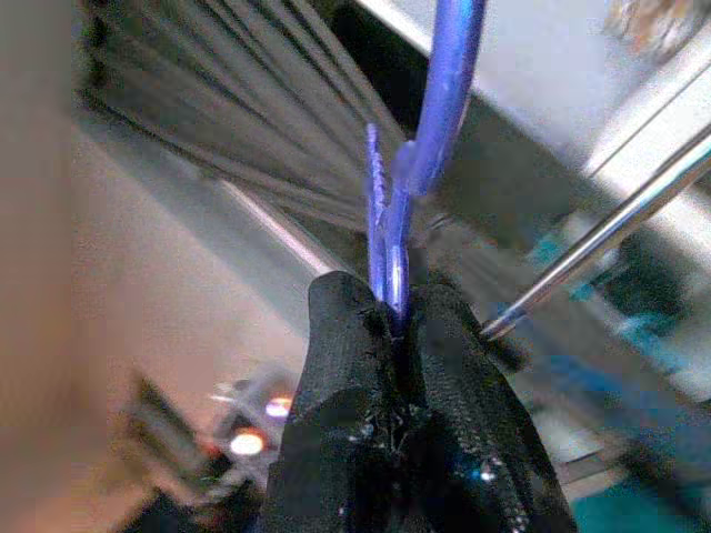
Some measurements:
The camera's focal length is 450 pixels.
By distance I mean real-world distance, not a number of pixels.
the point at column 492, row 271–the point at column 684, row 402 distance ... 487 mm
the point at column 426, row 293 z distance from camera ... 85 mm
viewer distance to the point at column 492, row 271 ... 1070 mm
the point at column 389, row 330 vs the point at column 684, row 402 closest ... the point at column 389, row 330
